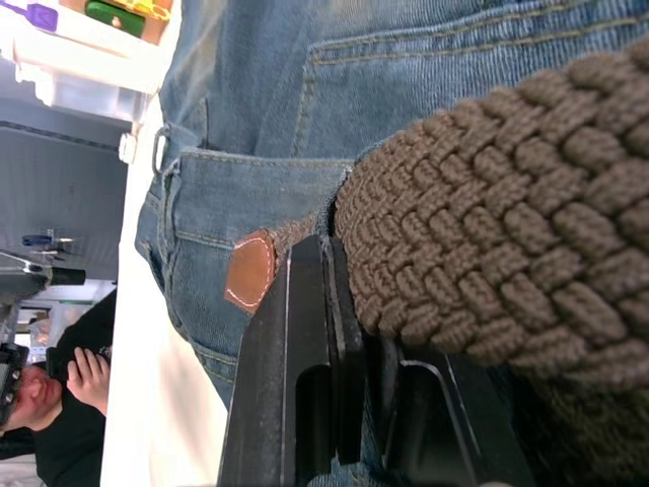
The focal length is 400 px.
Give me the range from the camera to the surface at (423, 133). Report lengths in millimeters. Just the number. 66
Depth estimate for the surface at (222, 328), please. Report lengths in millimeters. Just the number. 182
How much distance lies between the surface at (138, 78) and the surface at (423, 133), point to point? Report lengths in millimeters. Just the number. 574
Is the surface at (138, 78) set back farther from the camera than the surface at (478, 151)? yep
